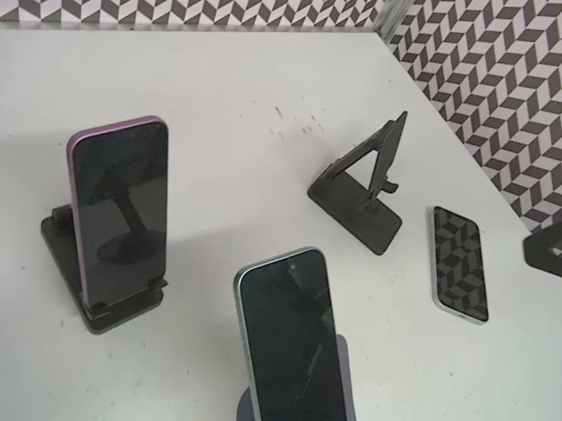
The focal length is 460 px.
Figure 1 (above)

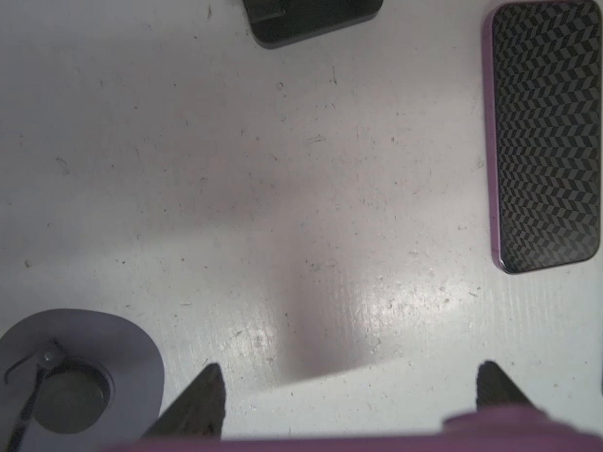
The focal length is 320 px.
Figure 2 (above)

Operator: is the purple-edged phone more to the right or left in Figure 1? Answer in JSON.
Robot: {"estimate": "left"}
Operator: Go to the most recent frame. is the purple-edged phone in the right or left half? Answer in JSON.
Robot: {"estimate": "right"}
